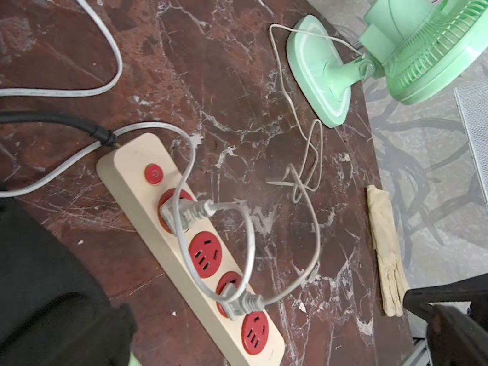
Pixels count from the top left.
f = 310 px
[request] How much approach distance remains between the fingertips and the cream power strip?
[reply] 15.0 centimeters
